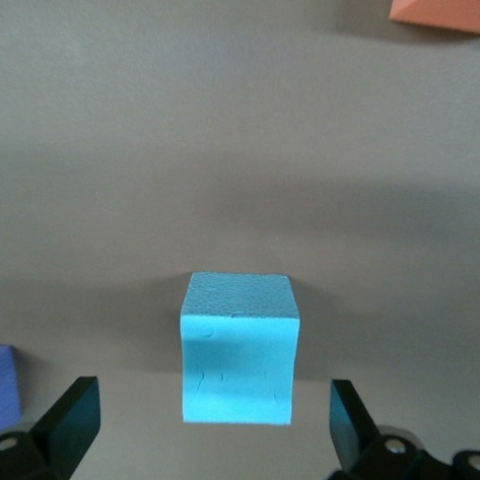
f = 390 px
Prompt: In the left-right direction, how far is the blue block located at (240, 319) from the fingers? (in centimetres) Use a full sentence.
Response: The sideways correction needed to align the end effector with the blue block located at (240, 319) is 0.9 cm to the right.

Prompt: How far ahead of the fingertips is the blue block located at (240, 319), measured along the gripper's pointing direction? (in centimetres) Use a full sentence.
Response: Moving straight along its axis, the tool tip reaches the level of the blue block located at (240, 319) after 2.7 cm.

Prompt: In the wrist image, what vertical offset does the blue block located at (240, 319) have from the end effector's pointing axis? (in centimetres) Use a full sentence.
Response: For the arm to point straight at the blue block located at (240, 319), its up/down shift in the gripper's own frame is 2.1 cm up.

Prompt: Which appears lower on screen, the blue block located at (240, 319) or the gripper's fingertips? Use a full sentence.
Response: The gripper's fingertips are lower in the camera image.

